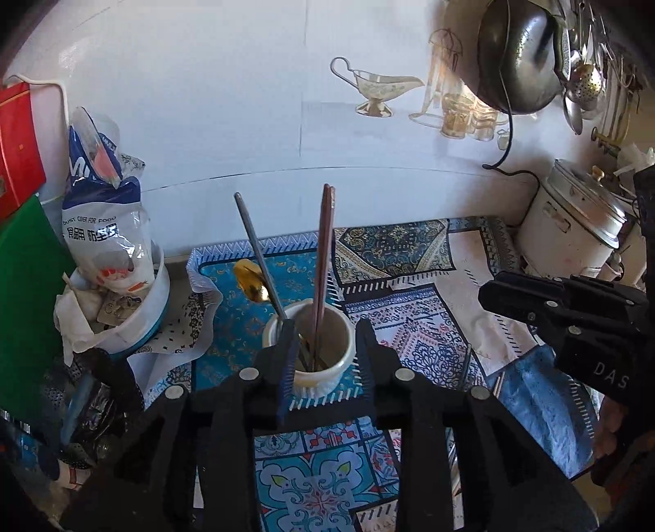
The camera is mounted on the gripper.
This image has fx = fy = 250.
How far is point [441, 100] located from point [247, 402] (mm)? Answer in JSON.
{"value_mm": 412}
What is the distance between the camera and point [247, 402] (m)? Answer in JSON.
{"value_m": 0.068}
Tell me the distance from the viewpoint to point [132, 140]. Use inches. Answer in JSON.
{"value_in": 8.9}
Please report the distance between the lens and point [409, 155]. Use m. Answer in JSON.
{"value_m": 0.352}
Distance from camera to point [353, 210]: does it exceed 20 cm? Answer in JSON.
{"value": true}
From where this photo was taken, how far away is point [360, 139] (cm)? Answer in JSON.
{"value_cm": 31.9}
